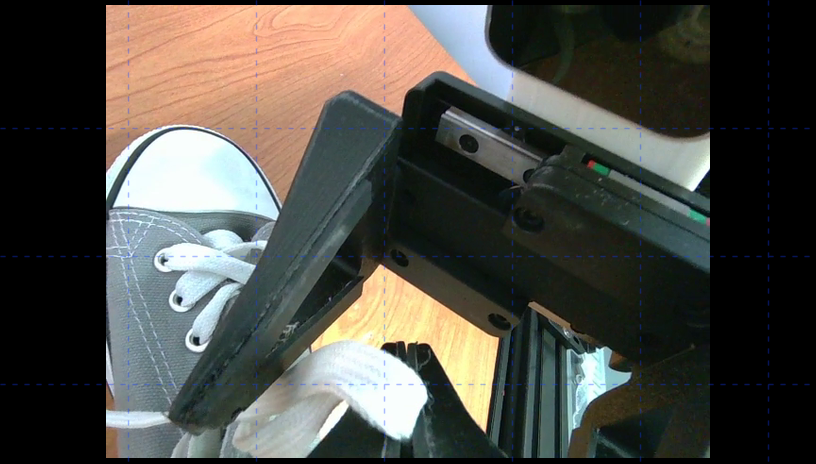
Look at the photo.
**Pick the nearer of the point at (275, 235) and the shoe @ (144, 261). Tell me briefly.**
Closer: the point at (275, 235)

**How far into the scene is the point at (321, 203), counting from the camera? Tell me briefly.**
Depth: 7.9 centimeters.

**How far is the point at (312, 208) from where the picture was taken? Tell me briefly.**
7.9 centimeters, roughly.

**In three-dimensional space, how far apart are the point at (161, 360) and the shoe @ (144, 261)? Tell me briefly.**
They're about 3.8 centimeters apart.

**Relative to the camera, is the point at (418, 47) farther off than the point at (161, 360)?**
yes

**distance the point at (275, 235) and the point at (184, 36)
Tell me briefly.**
Approximately 24.7 centimeters.

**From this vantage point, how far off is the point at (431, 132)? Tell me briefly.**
It's roughly 10.5 centimeters from the lens.

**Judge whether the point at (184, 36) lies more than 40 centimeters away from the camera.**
no

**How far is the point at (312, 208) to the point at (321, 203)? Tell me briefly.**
~0.2 centimeters

